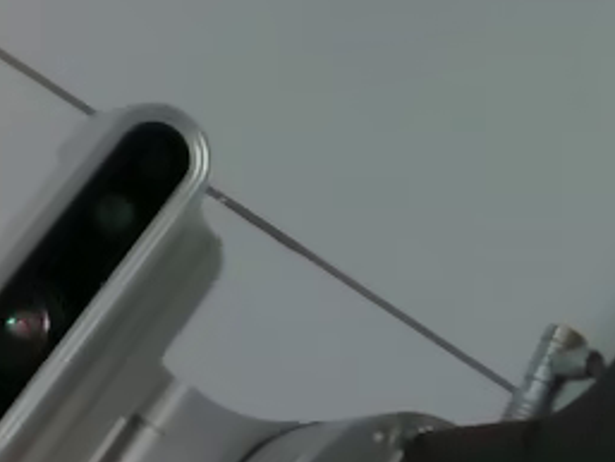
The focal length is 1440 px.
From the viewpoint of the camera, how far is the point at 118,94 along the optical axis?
0.684 metres

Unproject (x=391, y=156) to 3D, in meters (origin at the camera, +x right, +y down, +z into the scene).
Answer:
(0.040, -0.036, 0.711)

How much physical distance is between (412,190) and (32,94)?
0.604ft

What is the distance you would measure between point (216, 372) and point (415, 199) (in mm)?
127

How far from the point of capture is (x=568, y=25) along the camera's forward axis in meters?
0.704

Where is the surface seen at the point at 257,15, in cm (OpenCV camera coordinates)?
(-2.4, -10.1, 68.3)

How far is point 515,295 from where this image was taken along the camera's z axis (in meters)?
0.739

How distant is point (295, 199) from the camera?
0.710m

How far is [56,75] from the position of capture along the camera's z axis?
0.678 meters

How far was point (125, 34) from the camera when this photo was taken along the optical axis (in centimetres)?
67.7

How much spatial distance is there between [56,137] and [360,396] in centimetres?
19.8

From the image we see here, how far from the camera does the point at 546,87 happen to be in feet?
2.333

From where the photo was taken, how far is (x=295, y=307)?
72.6 centimetres

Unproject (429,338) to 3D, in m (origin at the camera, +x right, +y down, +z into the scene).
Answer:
(0.062, 0.055, 0.741)

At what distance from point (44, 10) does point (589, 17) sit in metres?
0.259

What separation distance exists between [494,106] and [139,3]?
177 millimetres

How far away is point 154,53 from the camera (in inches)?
26.83
